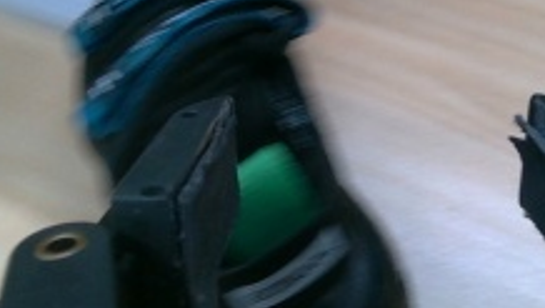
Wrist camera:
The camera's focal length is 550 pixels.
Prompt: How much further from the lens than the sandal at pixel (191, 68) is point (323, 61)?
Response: Approx. 8.2 centimetres.

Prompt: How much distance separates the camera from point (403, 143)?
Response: Approx. 22.4 centimetres.

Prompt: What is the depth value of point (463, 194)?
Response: Approx. 20.8 centimetres.

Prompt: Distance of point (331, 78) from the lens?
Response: Approx. 24.7 centimetres.

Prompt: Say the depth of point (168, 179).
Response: Approx. 7.5 centimetres.

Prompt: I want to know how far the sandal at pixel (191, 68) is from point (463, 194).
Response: Approx. 11.4 centimetres.

